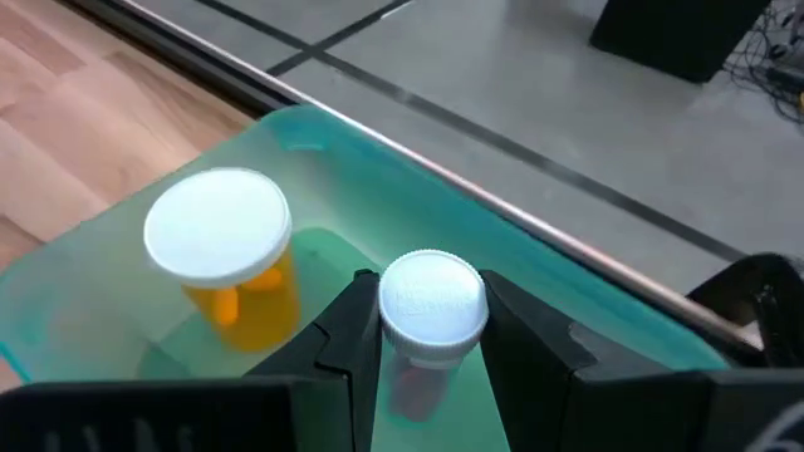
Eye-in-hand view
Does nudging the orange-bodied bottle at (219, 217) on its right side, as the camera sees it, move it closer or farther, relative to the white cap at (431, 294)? farther
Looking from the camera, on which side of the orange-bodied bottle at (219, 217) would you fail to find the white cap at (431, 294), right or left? left
